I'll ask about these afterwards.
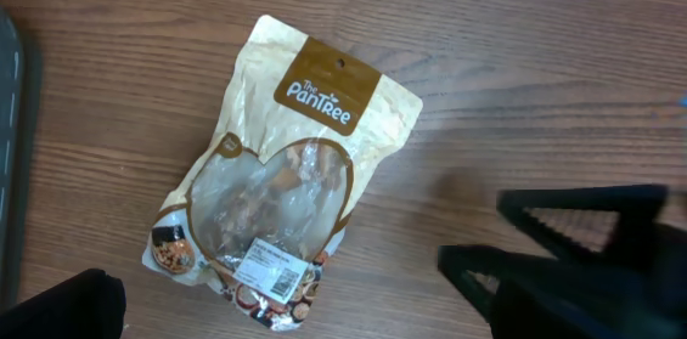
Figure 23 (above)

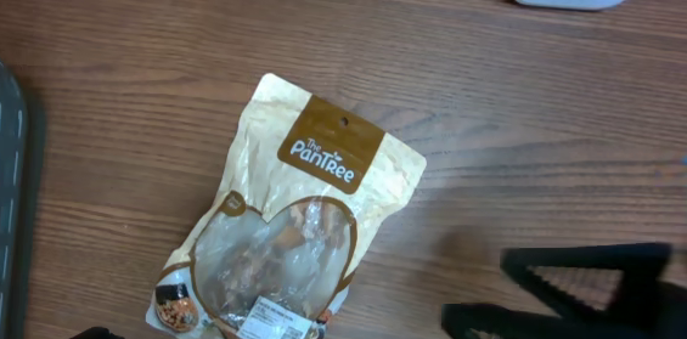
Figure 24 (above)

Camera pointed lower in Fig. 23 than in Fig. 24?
Yes.
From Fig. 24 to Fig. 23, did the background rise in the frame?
Yes.
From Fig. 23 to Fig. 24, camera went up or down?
Up.
